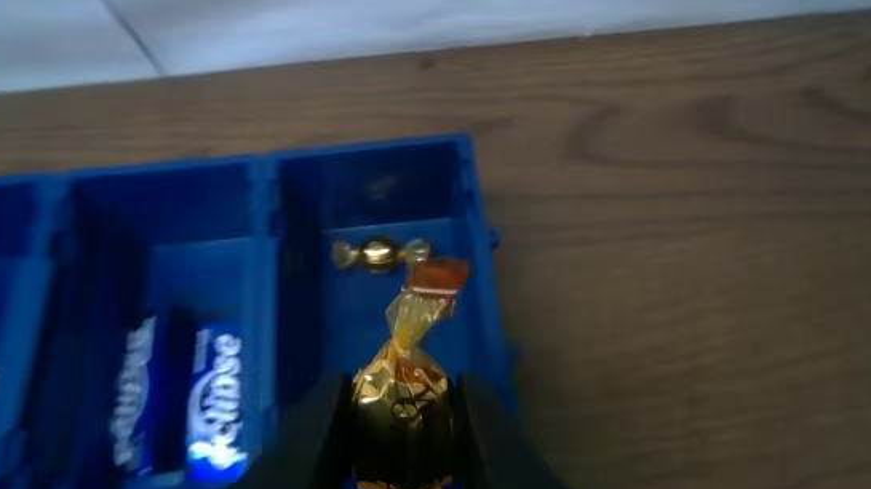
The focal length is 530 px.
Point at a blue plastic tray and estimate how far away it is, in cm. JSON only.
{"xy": [48, 254], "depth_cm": 22.7}
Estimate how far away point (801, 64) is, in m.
0.36
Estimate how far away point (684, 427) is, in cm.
26.5
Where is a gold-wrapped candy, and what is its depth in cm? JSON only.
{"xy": [403, 409], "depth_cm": 8.3}
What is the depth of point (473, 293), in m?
0.23
